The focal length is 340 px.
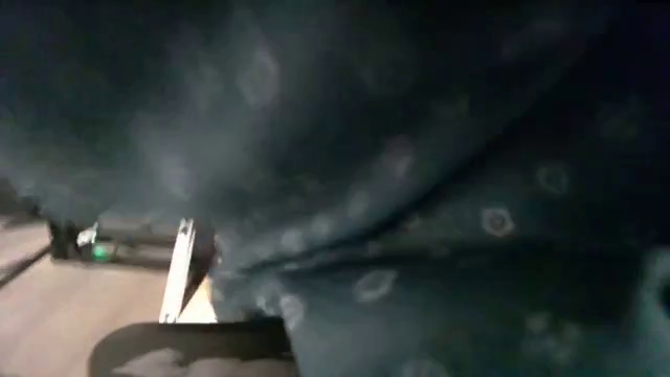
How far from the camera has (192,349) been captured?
0.03m

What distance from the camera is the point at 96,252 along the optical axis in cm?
59.7
